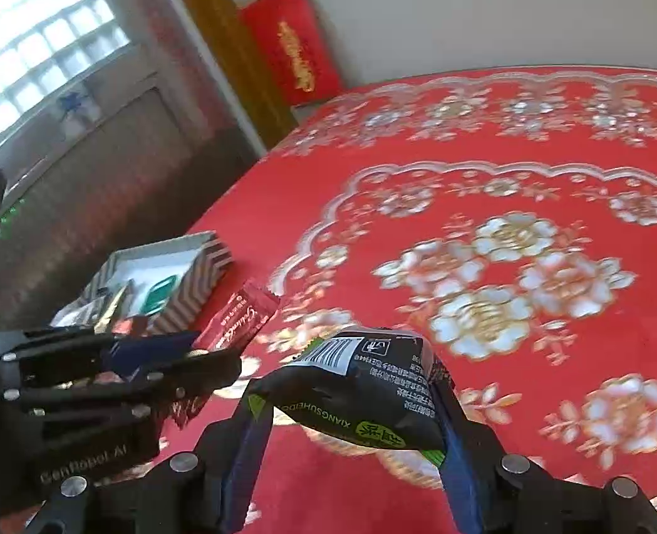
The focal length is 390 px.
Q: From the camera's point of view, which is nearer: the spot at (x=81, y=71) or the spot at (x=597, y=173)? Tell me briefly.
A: The spot at (x=597, y=173).
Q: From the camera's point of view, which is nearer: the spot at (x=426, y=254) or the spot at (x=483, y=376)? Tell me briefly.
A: The spot at (x=483, y=376).
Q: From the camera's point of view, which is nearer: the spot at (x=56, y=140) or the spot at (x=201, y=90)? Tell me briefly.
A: The spot at (x=56, y=140).
